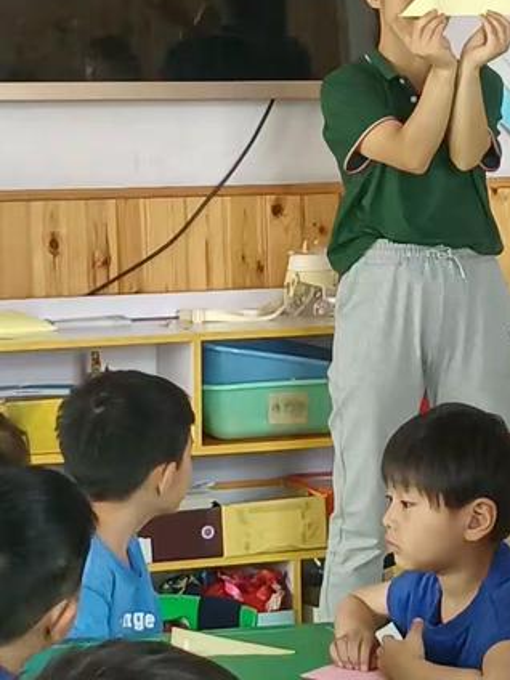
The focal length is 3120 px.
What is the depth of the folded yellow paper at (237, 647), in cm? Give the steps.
Opposite edges: (171, 629), (293, 654)
Physical size ≈ 16.2 cm
Size in the image = √((293 - 171)² + (654 - 629)²) = 125 px
Depth = focal length · physical size / size in the image = 3120 · 16.2 / 125 = 404.4 cm
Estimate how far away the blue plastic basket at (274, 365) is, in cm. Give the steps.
Opposite edges: (202, 365), (331, 359)
Physical size ≈ 24.5 cm
Size in the image = √((331 - 202)² + (365 - 359)²) = 129 px
Depth = focal length · physical size / size in the image = 3120 · 24.5 / 129 = 592.6 cm
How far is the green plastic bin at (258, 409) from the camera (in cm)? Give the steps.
Opposite edges: (202, 414), (330, 406)
Physical size ≈ 24.4 cm
Size in the image = √((330 - 202)² + (414 - 406)²) = 128 px
Depth = focal length · physical size / size in the image = 3120 · 24.4 / 128 = 594.8 cm
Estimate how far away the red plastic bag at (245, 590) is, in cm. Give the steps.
Opposite edges: (205, 587), (286, 594)
Physical size ≈ 15.7 cm
Size in the image = √((286 - 205)² + (594 - 587)²) = 81 px
Depth = focal length · physical size / size in the image = 3120 · 15.7 / 81 = 604.7 cm
